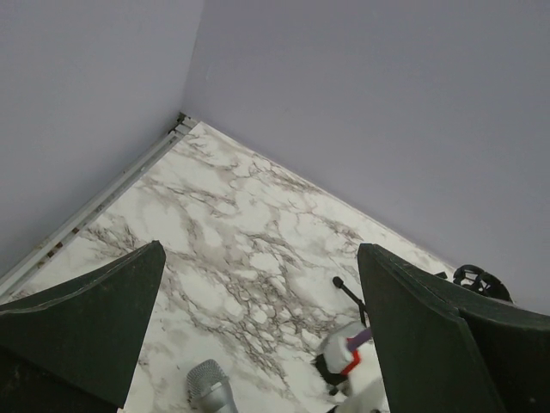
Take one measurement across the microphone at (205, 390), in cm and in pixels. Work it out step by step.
Physical span: about 4.9 cm
Opposite edges: (189, 395), (228, 384)
Apparent span = sqrt((228 - 189)^2 + (395 - 384)^2) = 41 px
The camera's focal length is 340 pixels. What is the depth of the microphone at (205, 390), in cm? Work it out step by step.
Distance = focal length * physical span / apparent span = 340 * 4.9 / 41 = 40.6 cm
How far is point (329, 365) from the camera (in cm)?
23.6
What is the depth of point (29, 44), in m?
0.310
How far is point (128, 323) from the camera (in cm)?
11.3
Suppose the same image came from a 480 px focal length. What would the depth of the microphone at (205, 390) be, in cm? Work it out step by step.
Distance = focal length * physical span / apparent span = 480 * 4.9 / 41 = 57.4 cm
